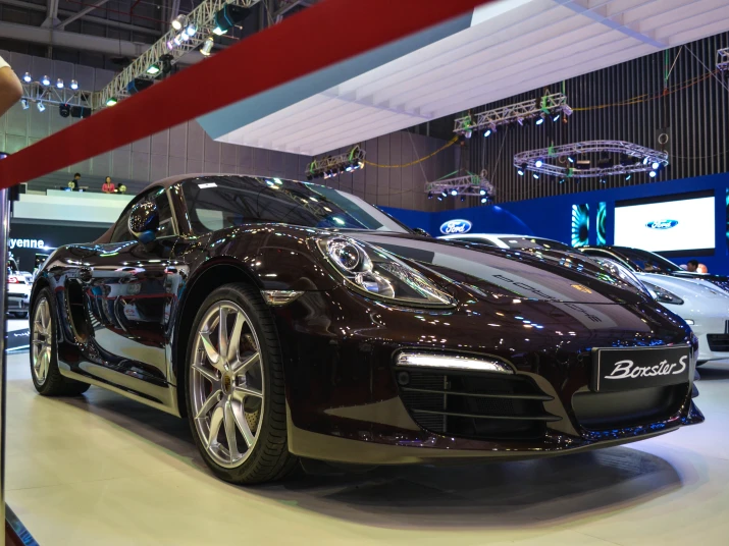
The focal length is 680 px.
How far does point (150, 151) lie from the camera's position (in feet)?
72.2

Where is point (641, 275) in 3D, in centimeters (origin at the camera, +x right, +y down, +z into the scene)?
(241, 2, 589)

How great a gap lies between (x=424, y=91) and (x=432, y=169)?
15417 mm

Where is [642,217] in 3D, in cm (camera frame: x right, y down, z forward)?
(718, -143, 1749)

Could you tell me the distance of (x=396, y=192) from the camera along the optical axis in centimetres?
2689

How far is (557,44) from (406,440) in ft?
32.3

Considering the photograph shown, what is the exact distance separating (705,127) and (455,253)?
18599mm

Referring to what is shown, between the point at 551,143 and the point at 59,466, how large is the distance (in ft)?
67.6

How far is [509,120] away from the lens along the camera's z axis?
1726 cm

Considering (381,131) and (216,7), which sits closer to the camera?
(216,7)

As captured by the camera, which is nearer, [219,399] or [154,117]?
[154,117]

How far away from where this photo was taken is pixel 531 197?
2382 centimetres

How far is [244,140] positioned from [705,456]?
15.6 meters

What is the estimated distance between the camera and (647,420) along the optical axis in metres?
2.19

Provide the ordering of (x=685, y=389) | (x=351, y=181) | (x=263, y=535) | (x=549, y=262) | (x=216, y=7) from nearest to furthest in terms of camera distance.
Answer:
(x=263, y=535) → (x=685, y=389) → (x=549, y=262) → (x=216, y=7) → (x=351, y=181)

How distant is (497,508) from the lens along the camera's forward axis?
2075mm

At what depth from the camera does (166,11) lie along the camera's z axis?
2112 cm

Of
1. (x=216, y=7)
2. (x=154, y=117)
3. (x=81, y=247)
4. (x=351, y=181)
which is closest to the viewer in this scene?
(x=154, y=117)

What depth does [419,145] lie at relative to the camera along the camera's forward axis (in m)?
27.7

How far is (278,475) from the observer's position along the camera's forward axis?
2212mm

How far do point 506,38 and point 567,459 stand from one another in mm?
8752

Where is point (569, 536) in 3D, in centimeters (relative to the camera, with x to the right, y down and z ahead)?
(55, 71, 184)

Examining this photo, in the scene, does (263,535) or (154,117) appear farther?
(263,535)
